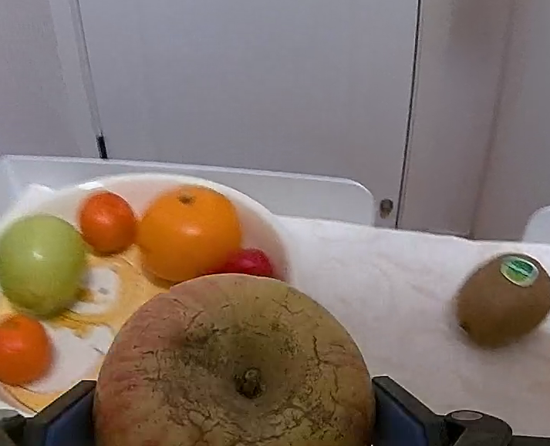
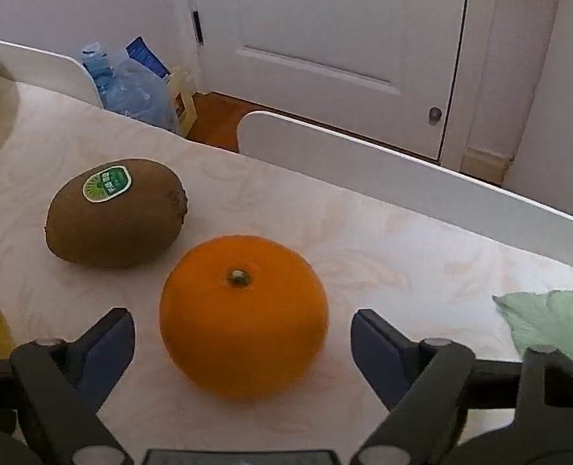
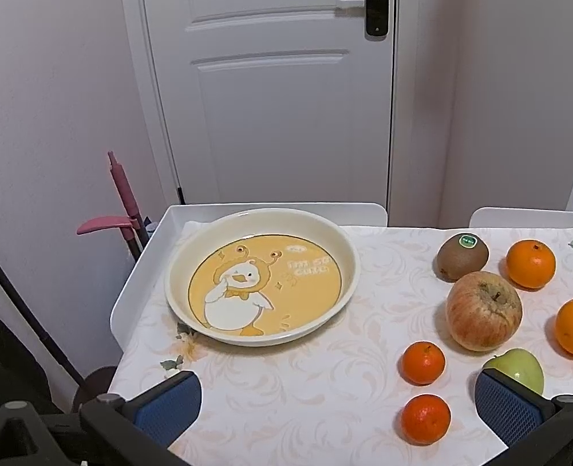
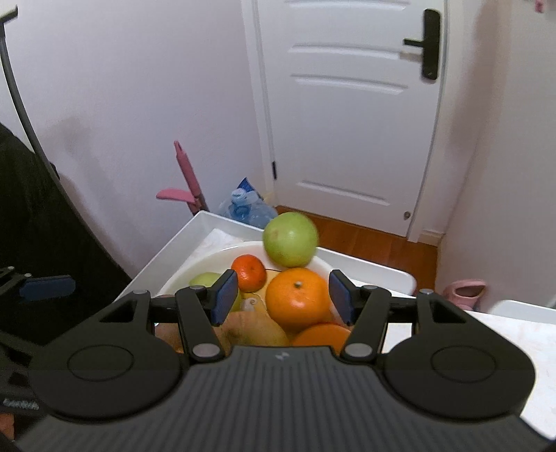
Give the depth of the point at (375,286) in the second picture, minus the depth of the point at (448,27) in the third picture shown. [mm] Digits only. -885
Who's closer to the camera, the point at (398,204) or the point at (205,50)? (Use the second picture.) point at (398,204)
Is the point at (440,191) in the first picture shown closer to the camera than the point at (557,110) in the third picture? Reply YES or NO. NO
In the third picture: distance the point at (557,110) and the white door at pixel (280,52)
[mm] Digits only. 863
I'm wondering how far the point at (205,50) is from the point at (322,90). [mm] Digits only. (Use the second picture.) 389
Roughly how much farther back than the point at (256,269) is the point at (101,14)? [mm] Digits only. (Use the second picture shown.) 914
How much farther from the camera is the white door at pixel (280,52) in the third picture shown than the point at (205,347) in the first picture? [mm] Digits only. 1084
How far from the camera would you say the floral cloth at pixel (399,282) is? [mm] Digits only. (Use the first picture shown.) 337
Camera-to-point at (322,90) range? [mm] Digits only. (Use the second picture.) 1289
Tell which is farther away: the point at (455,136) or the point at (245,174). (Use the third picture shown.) point at (245,174)
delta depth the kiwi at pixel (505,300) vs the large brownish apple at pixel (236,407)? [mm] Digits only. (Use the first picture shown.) 170
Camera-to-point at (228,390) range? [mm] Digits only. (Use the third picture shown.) 350
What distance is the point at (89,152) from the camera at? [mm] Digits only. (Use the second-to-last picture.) 1063
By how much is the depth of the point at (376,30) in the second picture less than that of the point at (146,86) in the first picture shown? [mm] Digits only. 229
